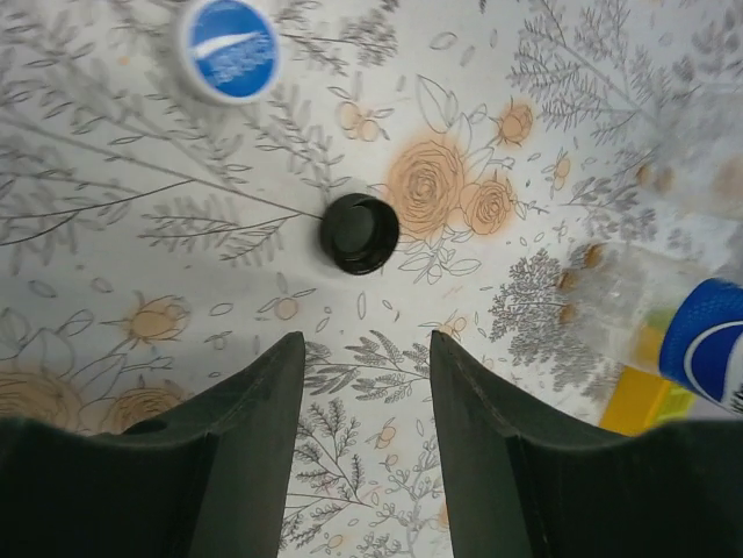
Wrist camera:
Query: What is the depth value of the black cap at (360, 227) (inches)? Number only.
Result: 7.2
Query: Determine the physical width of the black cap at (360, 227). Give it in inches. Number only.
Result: 1.2
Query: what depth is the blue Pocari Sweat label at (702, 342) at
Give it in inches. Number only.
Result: 8.1
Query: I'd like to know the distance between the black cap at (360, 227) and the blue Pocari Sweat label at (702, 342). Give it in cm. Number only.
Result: 16.5
